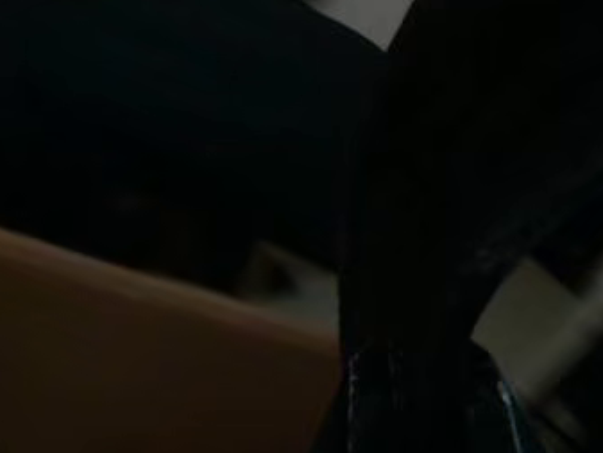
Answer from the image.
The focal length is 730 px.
Question: What is the depth value of point column 544, row 212?
(a) 2.5 cm
(b) 7.4 cm
(c) 12.8 cm
(d) 4.3 cm
Answer: (b) 7.4 cm

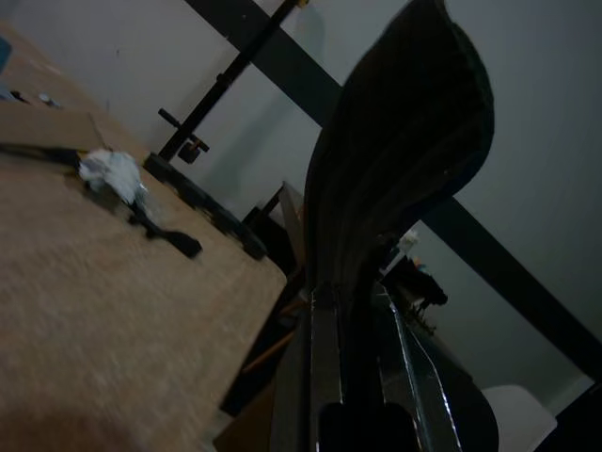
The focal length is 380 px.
Question: What is the depth value of point column 184, row 207?
(a) 109.2 cm
(b) 57.7 cm
Answer: (b) 57.7 cm

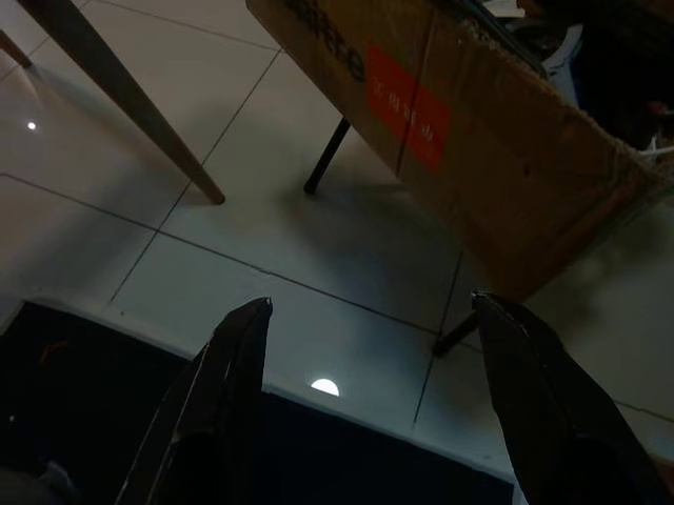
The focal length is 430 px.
Question: What is the depth value of point column 488, row 195?
(a) 22.7 cm
(b) 37.9 cm
(c) 8.2 cm
(d) 13.6 cm
Answer: (b) 37.9 cm

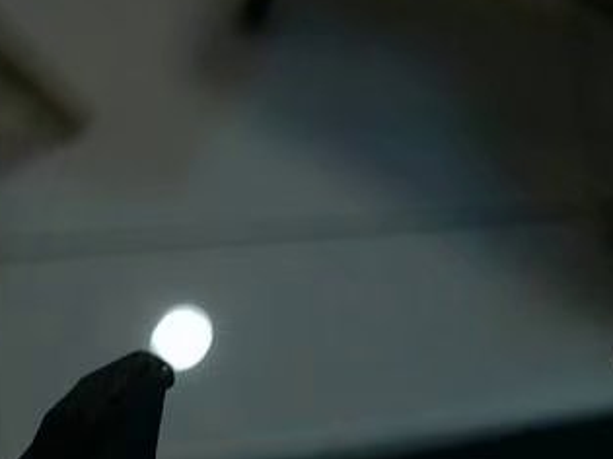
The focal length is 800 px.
Question: What is the depth value of point column 84, row 430?
(a) 17.6 cm
(b) 8.4 cm
(c) 37.0 cm
(d) 77.7 cm
Answer: (b) 8.4 cm

